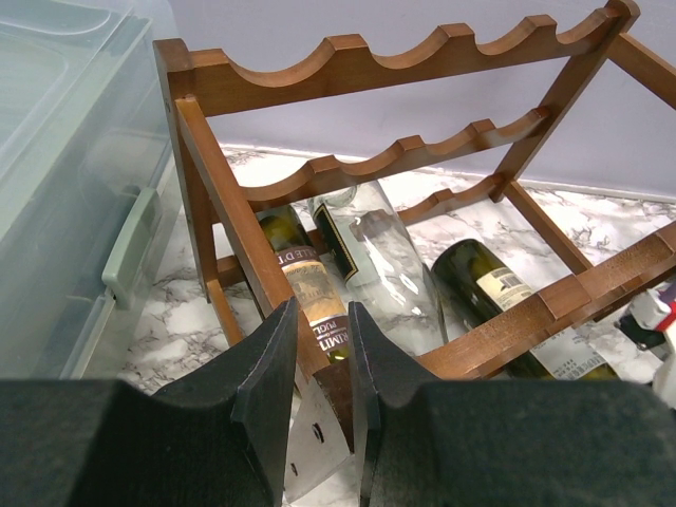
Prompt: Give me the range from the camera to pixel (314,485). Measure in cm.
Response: 23.5 cm

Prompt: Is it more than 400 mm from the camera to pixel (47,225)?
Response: No

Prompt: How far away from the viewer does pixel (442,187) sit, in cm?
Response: 59.5 cm

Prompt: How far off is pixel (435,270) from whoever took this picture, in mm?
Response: 448 mm

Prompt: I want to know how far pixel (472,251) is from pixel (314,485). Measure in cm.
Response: 27.9 cm

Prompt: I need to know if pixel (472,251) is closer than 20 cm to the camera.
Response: No

